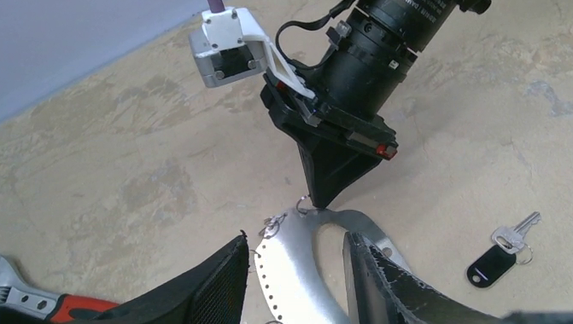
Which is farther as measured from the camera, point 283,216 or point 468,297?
point 283,216

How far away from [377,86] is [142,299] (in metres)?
0.21

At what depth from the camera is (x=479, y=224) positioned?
1.039 ft

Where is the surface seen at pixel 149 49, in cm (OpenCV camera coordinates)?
(-19.5, -16.1, 55.5)

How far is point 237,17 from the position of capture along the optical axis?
0.22 metres

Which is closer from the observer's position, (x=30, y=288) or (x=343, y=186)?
(x=343, y=186)

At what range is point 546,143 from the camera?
0.35m

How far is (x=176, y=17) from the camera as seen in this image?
59.3 cm

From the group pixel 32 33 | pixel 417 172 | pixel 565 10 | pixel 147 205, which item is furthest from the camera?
pixel 32 33

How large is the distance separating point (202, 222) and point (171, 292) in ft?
0.98

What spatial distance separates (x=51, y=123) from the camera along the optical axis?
0.51 metres

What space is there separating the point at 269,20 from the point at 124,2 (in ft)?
0.68

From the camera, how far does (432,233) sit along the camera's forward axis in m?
0.32

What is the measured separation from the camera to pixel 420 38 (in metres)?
0.24

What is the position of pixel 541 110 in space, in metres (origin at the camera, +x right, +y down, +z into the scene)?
(0.273, -0.056, 0.368)

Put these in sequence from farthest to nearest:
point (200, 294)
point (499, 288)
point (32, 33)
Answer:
point (32, 33) → point (499, 288) → point (200, 294)

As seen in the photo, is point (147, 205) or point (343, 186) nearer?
point (343, 186)

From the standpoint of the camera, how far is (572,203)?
1.013 ft

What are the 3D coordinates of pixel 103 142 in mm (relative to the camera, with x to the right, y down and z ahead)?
(-221, -23, 469)

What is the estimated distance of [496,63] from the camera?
1.360 ft

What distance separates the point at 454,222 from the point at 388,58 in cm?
17.2

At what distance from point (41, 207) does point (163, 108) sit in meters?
0.17

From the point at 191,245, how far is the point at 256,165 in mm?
105
